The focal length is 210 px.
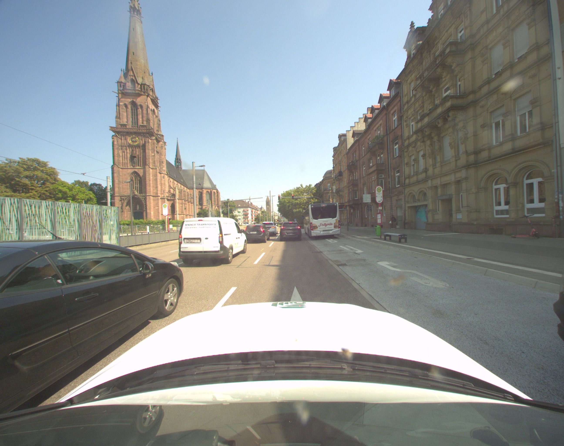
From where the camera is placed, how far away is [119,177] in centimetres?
6677

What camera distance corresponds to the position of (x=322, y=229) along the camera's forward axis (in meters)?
17.5

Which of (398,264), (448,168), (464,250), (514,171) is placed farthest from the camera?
(448,168)

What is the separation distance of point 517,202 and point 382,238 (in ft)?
25.4

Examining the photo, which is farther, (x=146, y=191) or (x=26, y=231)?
(x=146, y=191)

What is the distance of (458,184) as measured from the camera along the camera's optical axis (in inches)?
642

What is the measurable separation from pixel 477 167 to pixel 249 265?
17.1 meters

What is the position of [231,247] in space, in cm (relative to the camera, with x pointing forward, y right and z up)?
(837, -216, -101)

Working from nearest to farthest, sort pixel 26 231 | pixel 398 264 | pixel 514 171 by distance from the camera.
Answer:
pixel 398 264
pixel 26 231
pixel 514 171

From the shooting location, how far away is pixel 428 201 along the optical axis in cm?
2011

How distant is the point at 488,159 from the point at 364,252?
11.7 meters

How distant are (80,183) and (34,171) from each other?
23.8 meters

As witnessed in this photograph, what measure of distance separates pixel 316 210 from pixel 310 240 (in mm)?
2589

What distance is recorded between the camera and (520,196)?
1238 centimetres

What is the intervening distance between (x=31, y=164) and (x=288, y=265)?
247 feet

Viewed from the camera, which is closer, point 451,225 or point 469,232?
point 469,232

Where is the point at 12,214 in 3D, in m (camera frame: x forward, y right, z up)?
(8.38, -10.88, 0.29)

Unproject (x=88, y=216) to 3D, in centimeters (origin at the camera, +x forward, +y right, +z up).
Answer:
(1167, -1090, 28)

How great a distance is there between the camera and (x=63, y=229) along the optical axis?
10.3 m

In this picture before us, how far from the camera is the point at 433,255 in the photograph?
7048mm

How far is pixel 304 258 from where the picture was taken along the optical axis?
29.8 feet

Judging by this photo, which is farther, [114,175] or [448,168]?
[114,175]

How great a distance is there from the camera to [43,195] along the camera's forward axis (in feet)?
165
